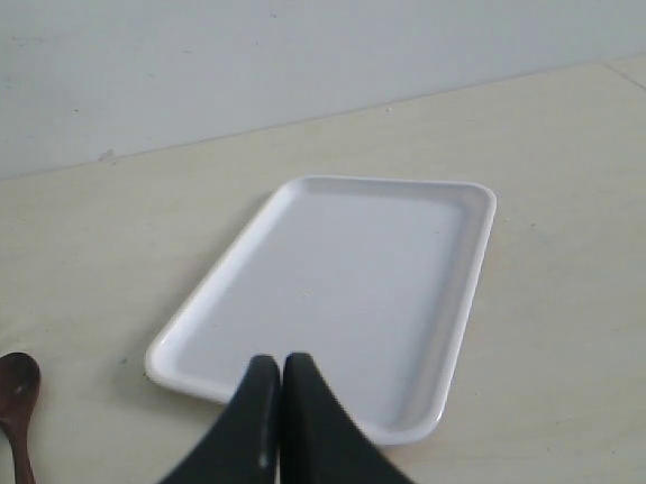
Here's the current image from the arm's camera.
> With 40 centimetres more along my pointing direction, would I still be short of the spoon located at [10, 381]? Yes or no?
no
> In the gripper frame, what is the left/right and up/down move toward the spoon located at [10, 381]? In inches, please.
The in-plane displacement from the gripper axis to the spoon located at [10, 381] amounts to 7.2 inches left and 5.8 inches down.
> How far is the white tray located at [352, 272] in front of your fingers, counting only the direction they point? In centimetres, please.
Still 28.6 centimetres.
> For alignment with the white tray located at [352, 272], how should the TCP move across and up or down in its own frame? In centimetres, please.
The gripper should go 5.6 centimetres right and 9.4 centimetres down.
